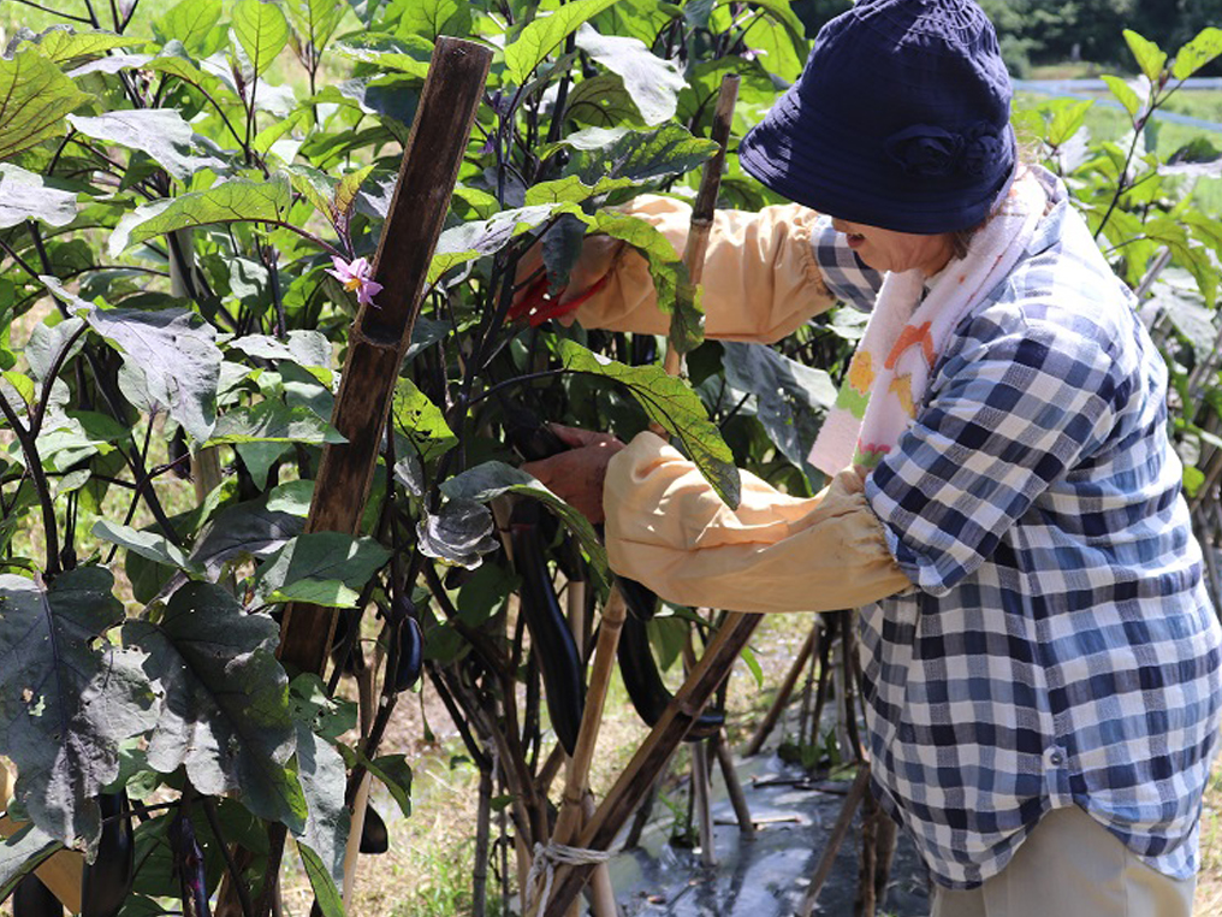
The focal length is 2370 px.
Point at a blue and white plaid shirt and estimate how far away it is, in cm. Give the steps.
Location: (1039, 575)
Edges: (1009, 857), (1044, 222)
Apparent span = sqrt((1044 - 1009)^2 + (857 - 222)^2) = 636 px
True span ≈ 65.7 cm
Depth = focal length * true span / apparent span = 2370 * 65.7 / 636 = 244.8 cm
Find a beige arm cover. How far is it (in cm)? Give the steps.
Location: (742, 538)
Edges: (604, 508), (909, 580)
Apparent span = sqrt((909 - 604)^2 + (580 - 508)^2) = 313 px
True span ≈ 31.7 cm
Depth = focal length * true span / apparent span = 2370 * 31.7 / 313 = 240.0 cm
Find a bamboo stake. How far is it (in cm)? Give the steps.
Location: (387, 321)
Edges: (295, 666), (462, 41)
Apparent span = sqrt((462 - 295)^2 + (666 - 41)^2) = 647 px
True span ≈ 54.6 cm
Depth = focal length * true span / apparent span = 2370 * 54.6 / 647 = 200.0 cm
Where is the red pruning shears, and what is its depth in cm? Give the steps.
Location: (545, 302)
Edges: (508, 312), (607, 280)
Apparent span = sqrt((607 - 508)^2 + (312 - 280)^2) = 104 px
True span ≈ 10.8 cm
Depth = focal length * true span / apparent span = 2370 * 10.8 / 104 = 246.1 cm
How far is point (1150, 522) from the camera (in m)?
2.502
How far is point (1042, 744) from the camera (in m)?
2.446
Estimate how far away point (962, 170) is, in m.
2.352
